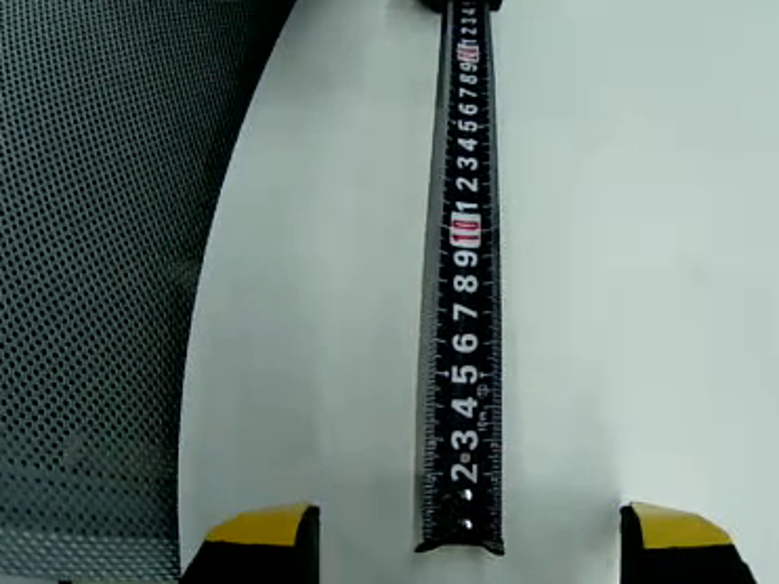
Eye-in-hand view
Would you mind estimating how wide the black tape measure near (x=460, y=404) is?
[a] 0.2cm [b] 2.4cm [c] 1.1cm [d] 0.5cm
[b] 2.4cm
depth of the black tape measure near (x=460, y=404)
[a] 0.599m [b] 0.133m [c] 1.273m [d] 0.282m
[b] 0.133m
